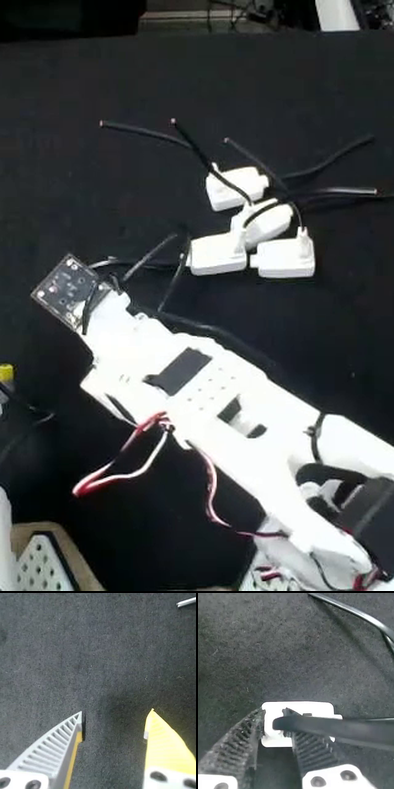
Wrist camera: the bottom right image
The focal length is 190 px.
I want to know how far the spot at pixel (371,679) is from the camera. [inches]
5.9 in.
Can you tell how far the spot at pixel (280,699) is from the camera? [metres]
0.143 m.
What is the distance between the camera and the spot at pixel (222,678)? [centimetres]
14.0 cm.
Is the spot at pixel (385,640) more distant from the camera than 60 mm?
Yes.
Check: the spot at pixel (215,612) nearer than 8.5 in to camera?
Yes.
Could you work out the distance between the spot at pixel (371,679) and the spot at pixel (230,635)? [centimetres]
11.1 cm.
